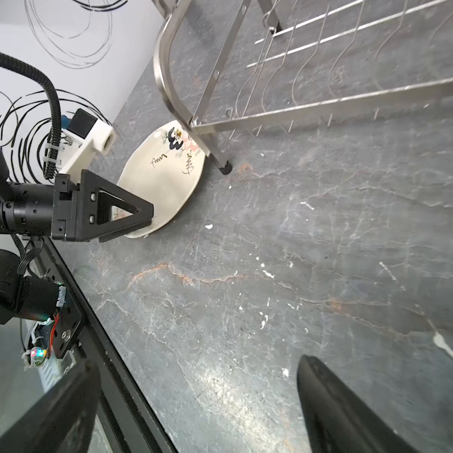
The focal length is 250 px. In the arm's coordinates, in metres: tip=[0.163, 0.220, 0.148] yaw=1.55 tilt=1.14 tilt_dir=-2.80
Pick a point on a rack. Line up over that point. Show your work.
Rack: at (332, 32)
Where the gripper would land: (310, 377)
Error right in the image ~ 0.110 m
Error up in the image ~ 0.353 m
Image right, in the arm's axes = (cos(yaw), sin(yaw)) = (cos(1.55), sin(1.55)) = (0.021, 1.000)
Image up, in the arm's axes = (-sin(yaw), cos(yaw)) = (-1.000, 0.021)
Move = error right * image right + error up * image up = 0.110 * (0.021, 1.000) + 0.353 * (-1.000, 0.021) = (-0.351, 0.117) m
Target = tip + move = (0.163, 0.220) + (-0.351, 0.117) = (-0.188, 0.337) m
Distance to move = sqrt((-0.351)**2 + 0.117**2) = 0.370 m
Lined up before moving (within 0.02 m)? 0.370 >= 0.02, so no
